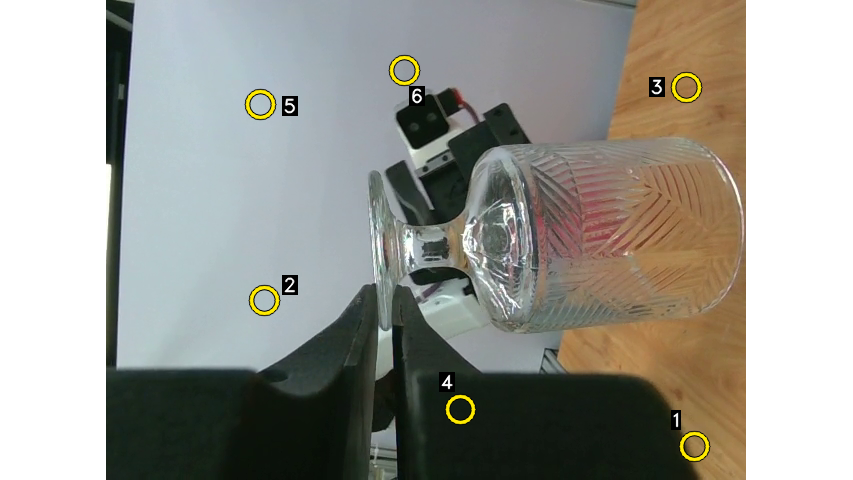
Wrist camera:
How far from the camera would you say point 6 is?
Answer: 83.9cm
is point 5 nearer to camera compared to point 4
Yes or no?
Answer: No
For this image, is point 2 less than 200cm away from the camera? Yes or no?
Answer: Yes
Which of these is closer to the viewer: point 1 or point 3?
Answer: Point 1
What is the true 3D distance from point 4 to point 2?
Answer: 94.1cm
